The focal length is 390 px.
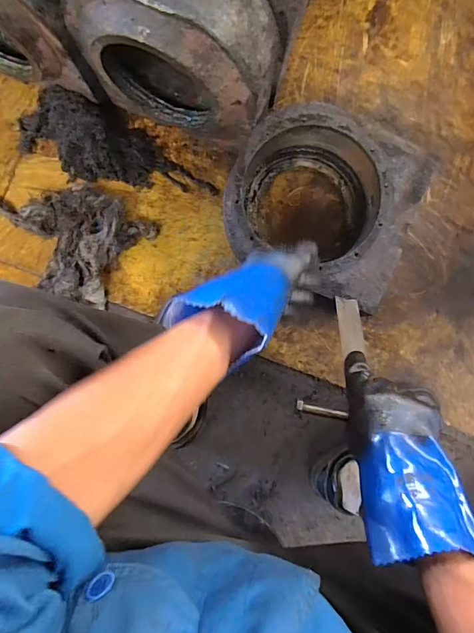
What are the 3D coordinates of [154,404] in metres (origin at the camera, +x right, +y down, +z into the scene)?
(-0.062, 0.066, 0.290)

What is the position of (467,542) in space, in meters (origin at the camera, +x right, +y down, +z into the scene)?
(0.193, 0.189, 0.323)

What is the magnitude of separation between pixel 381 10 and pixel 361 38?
69 mm

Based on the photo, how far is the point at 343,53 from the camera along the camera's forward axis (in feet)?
2.46

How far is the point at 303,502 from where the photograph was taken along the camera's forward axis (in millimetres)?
738

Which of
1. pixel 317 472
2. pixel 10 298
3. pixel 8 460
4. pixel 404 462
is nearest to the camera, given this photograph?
pixel 8 460

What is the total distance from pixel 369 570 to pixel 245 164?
1.920 feet

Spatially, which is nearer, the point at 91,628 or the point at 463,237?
the point at 91,628

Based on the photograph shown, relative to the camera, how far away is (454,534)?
32.5cm

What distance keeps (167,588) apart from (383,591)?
12.04 inches

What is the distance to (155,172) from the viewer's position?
0.74m

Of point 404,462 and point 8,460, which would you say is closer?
point 8,460

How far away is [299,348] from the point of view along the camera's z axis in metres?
0.74

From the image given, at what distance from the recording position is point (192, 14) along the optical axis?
44.6 cm

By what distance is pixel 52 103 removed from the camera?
2.289 ft

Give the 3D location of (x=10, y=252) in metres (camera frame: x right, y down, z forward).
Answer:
(-0.437, -0.123, 0.745)

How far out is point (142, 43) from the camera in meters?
0.48

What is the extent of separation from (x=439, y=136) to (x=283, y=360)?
52.4 centimetres

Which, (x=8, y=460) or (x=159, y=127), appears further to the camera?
(x=159, y=127)

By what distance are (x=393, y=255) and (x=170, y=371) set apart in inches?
17.98

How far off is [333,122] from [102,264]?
465 millimetres

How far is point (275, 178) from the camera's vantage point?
73.8 centimetres

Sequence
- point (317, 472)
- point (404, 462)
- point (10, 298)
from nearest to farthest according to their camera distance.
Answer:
point (10, 298), point (404, 462), point (317, 472)
